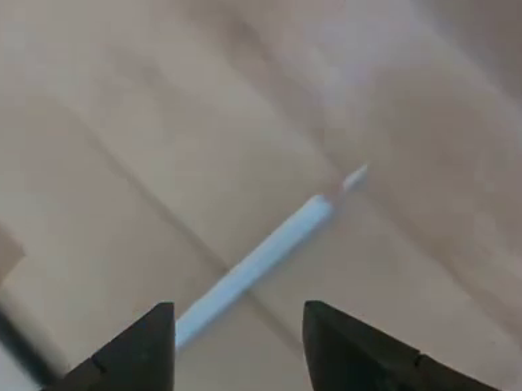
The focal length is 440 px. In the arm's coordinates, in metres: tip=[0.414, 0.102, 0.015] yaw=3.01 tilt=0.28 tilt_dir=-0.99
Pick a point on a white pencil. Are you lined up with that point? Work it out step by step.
White pencil: at (270, 254)
Where the gripper would land: (248, 289)
Gap right in the image ≈ 0.007 m
Gap up in the image ≈ 0.011 m
Image right, in the arm's axes = (cos(yaw), sin(yaw)) = (cos(3.01), sin(3.01)) = (-0.991, 0.131)
Image up, in the arm's axes = (-sin(yaw), cos(yaw)) = (-0.131, -0.991)
Move = gap right × image right + gap up × image up = 0.007 × (-0.991, 0.131) + 0.011 × (-0.131, -0.991) = (-0.008, -0.010) m
Target = tip + move = (0.414, 0.102) + (-0.008, -0.010) = (0.406, 0.092) m
Length of the move = √((-0.008)² + (-0.010)²) = 0.013 m
Lined up (within 0.02 m)? 0.013 < 0.02, so yes
